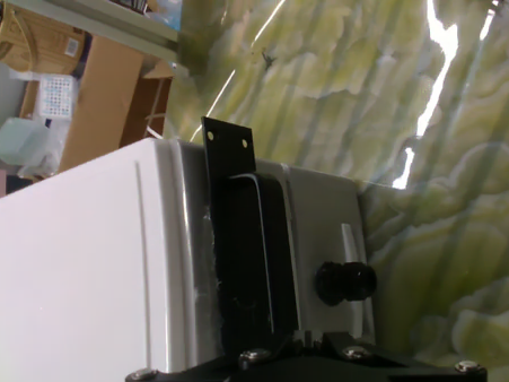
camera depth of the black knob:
33 centimetres
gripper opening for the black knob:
2 centimetres
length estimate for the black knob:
4 centimetres
